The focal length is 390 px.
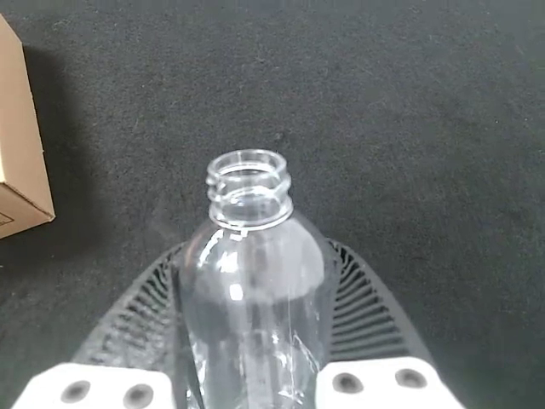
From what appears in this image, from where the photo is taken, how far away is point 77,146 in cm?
25.5

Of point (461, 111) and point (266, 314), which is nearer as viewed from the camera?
point (266, 314)

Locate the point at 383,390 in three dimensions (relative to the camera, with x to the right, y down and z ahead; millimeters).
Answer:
(23, 37, 76)

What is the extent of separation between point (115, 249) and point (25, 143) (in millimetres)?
83

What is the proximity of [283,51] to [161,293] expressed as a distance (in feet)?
0.734

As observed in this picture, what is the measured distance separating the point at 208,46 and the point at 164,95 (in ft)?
0.171

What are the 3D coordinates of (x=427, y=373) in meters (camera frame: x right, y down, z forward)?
(0.032, 0.035, 0.078)

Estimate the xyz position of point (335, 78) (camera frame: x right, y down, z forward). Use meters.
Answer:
(0.048, -0.085, 0.271)

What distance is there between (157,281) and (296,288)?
40 mm

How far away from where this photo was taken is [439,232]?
0.743 ft

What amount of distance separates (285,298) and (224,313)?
0.059 feet

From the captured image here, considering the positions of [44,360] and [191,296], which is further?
[44,360]

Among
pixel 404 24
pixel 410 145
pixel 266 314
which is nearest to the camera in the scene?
pixel 266 314

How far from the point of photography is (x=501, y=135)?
249mm

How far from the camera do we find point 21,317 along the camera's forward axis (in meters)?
0.214

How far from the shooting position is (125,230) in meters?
0.232

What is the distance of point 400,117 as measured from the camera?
0.844ft

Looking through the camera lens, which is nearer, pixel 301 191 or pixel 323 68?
pixel 301 191

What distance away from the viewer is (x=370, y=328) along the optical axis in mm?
92

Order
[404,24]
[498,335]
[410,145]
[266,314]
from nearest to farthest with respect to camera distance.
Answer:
1. [266,314]
2. [498,335]
3. [410,145]
4. [404,24]

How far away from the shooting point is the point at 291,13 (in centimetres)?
29.6

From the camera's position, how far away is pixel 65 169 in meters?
0.249

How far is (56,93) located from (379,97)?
0.736 feet
